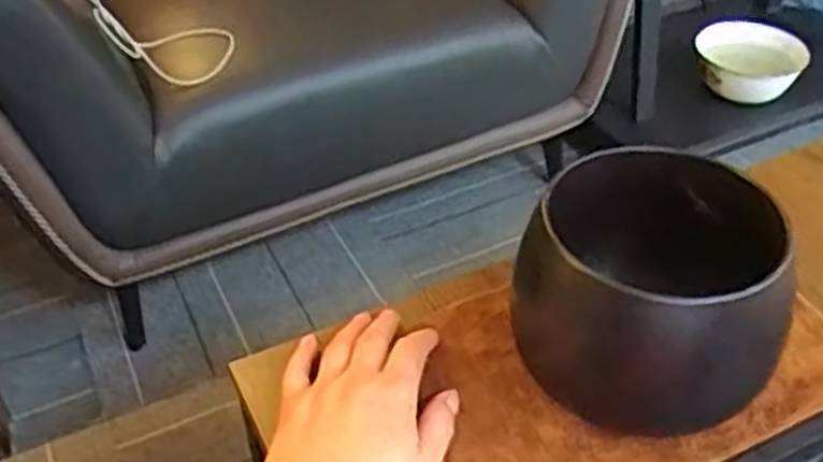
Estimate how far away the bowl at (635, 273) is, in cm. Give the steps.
Endpoints: (651, 146), (651, 436)
Physical size ≈ 16.4 cm
Apparent size = 436 − 146 = 290 px
Focal length ≈ 850 px
Depth = focal length × physical size ÷ apparent size = 850 × 16.4 ÷ 290 = 48.1 cm
